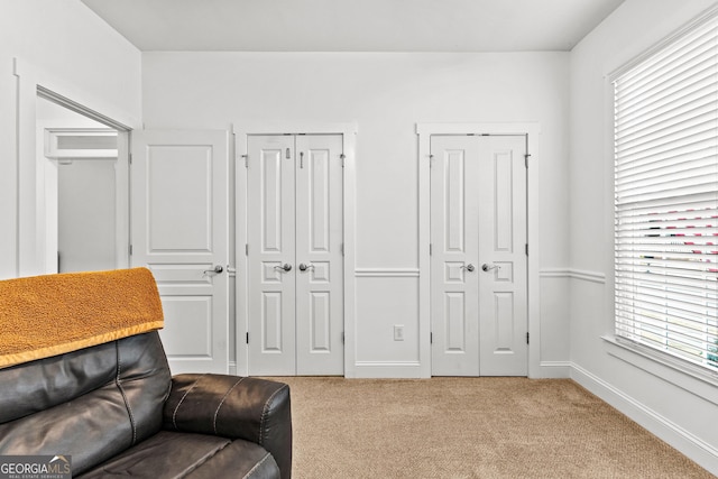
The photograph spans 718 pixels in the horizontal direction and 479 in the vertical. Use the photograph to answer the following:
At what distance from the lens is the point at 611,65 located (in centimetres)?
289

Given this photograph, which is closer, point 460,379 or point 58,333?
point 58,333

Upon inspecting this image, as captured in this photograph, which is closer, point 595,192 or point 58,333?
point 58,333

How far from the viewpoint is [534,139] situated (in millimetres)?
3518

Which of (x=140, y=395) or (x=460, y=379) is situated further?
(x=460, y=379)

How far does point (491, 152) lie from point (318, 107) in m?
1.58

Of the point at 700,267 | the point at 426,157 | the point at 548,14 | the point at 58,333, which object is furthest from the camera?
the point at 426,157

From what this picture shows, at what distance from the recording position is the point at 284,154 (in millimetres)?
3527

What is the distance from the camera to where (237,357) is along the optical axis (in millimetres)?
3502

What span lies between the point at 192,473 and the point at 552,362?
3185 millimetres

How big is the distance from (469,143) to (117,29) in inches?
118

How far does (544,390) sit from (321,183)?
2.49 meters

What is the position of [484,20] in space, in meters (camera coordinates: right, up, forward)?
(0.94, 1.64, 3.02)

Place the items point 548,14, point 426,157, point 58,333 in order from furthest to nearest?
point 426,157 → point 548,14 → point 58,333

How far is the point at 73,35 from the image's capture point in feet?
8.93

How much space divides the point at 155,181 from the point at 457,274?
107 inches

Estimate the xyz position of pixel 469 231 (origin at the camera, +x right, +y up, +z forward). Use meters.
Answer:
(0.97, 0.07, 3.52)

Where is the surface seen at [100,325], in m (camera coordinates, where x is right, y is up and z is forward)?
(-0.99, -0.33, 1.54)

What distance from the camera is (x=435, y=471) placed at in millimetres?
2041

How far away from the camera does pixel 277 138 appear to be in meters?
3.53

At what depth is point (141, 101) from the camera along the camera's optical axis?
139 inches

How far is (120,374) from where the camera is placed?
159 centimetres

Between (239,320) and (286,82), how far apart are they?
2.12 m
